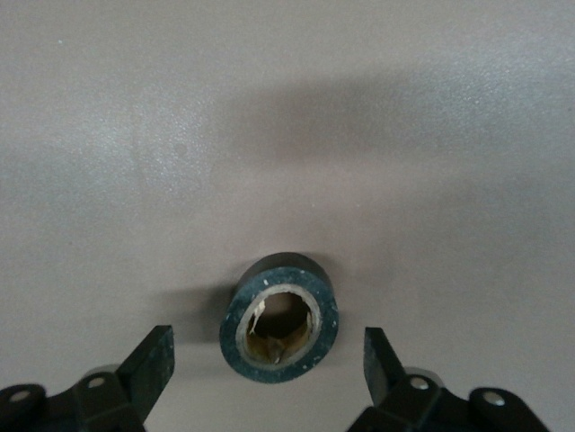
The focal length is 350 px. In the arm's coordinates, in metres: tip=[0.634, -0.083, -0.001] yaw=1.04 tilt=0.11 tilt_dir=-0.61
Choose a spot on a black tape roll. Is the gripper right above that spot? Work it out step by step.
Black tape roll: pixel (278, 328)
Going straight down, the gripper lands at: (268, 351)
Gap right in the image ≈ 0.004 m
Gap up in the image ≈ 0.011 m
Image right, in the arm's axes = (cos(yaw), sin(yaw)) = (cos(1.04), sin(1.04)) = (0.506, 0.862)
Image up, in the arm's axes = (-sin(yaw), cos(yaw)) = (-0.862, 0.506)
Move = gap right * image right + gap up * image up = 0.004 * (0.506, 0.862) + 0.011 * (-0.862, 0.506) = (-0.007, 0.009) m
New position = tip + move = (0.634, -0.083) + (-0.007, 0.009) = (0.627, -0.074) m
Distance to move = sqrt((-0.007)^2 + 0.009^2) = 0.011 m
Lined up (within 0.02 m)? 0.011 < 0.02, so yes
